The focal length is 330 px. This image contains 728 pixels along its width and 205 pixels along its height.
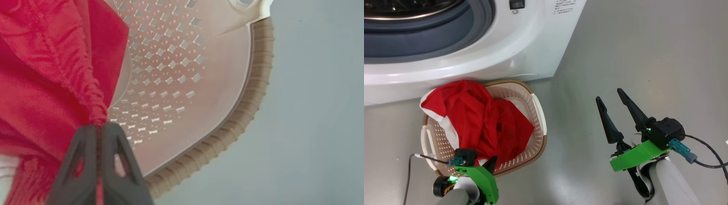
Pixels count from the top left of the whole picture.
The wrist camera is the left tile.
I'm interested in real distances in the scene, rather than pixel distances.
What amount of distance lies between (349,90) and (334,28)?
79 millimetres

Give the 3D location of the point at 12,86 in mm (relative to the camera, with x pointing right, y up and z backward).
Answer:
(-68, 6, -124)

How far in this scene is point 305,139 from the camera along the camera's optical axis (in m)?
0.42

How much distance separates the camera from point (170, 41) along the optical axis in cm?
22.2

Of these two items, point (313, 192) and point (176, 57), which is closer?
point (176, 57)

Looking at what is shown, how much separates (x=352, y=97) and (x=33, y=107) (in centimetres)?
43.3

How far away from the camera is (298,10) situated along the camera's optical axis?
1.377 feet

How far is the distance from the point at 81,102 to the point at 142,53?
4.98 inches

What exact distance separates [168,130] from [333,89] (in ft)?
1.06

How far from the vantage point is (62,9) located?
120mm

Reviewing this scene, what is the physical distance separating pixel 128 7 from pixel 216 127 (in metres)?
0.12

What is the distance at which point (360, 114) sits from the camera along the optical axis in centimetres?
47.3

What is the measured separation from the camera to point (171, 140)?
180 millimetres

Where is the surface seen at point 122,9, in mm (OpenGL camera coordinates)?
(-46, 72, -249)

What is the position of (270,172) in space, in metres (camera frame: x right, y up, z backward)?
(0.090, -0.073, -0.388)

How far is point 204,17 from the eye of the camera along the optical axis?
0.20m

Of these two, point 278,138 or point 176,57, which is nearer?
point 176,57

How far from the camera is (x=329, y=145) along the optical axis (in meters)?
0.44

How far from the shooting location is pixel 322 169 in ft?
1.41

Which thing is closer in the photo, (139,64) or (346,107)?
(139,64)

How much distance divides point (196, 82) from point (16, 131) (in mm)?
106
